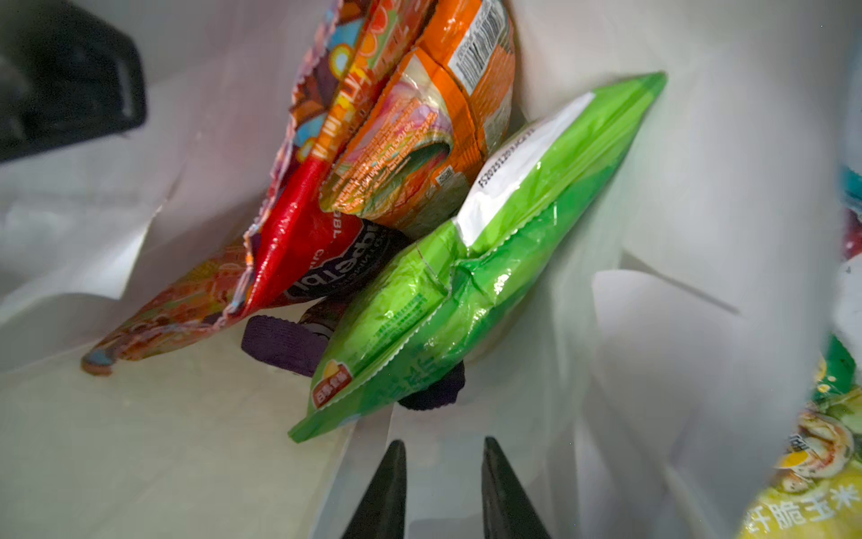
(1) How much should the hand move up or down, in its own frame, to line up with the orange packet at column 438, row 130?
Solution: 83 mm up.
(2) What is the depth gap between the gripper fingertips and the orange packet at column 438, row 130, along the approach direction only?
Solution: Approximately 75 mm.
